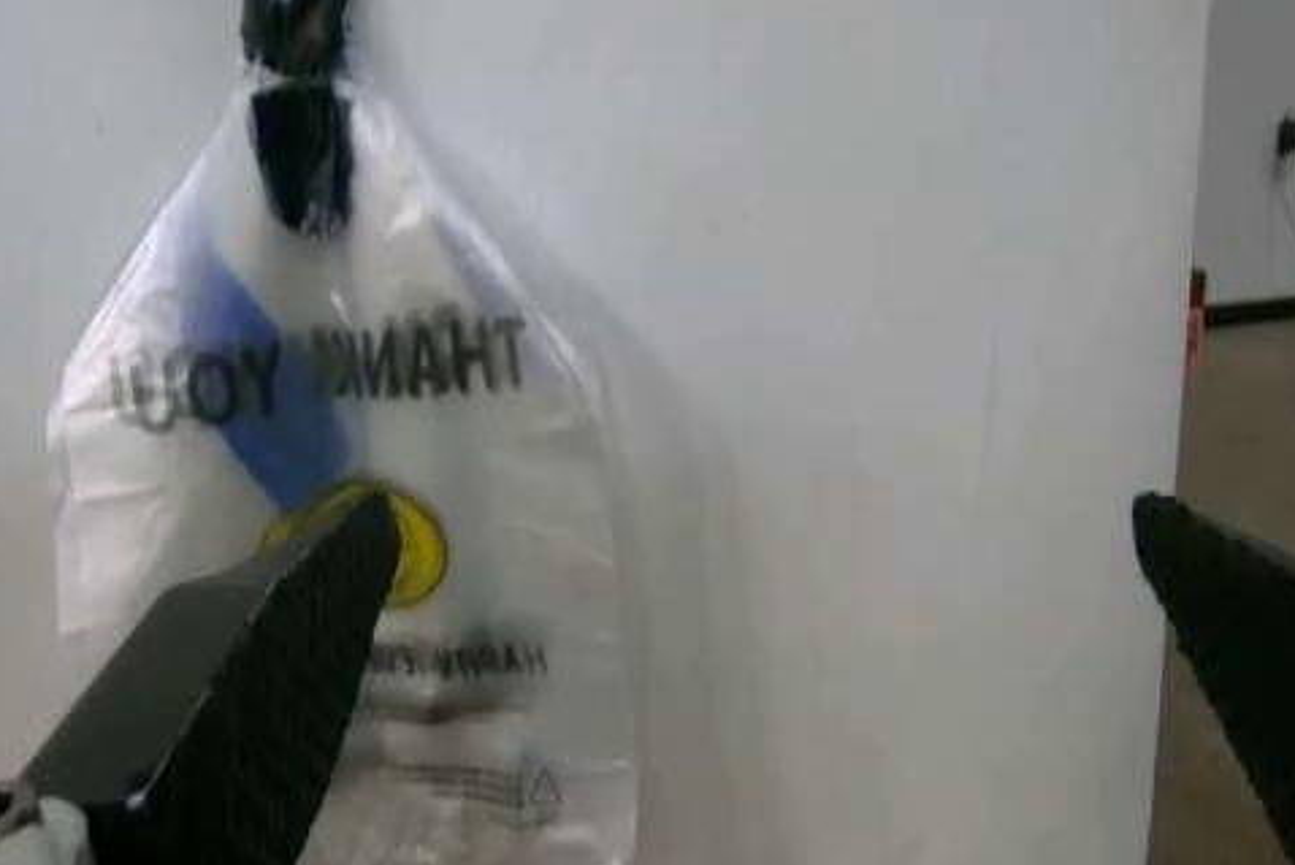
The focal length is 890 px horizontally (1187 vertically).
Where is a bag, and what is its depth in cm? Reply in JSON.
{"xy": [312, 334], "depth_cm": 50.5}
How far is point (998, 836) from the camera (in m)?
0.59
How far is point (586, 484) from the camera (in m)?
0.49
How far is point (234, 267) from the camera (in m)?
0.48
